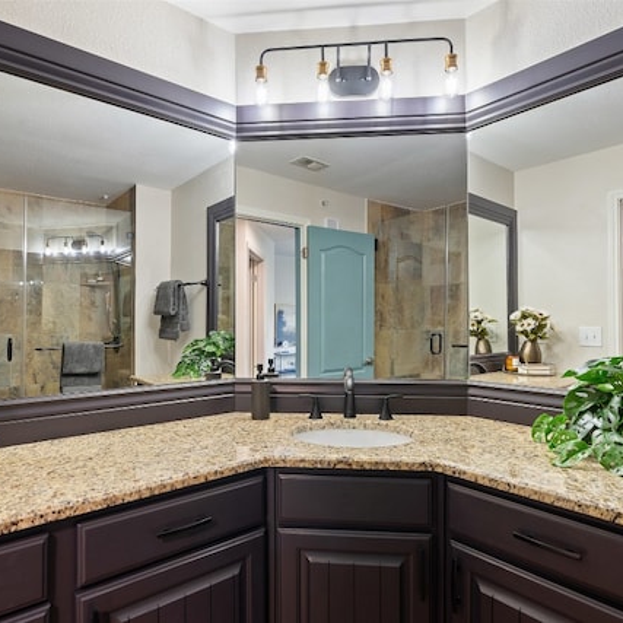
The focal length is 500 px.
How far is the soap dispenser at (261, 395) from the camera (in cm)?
202.9
